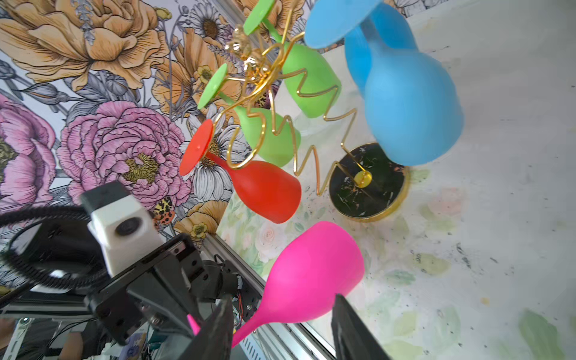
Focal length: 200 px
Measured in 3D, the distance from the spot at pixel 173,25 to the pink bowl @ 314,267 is 805 mm.
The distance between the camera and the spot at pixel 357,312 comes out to 342 mm.
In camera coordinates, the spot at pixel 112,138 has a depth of 592 mm.
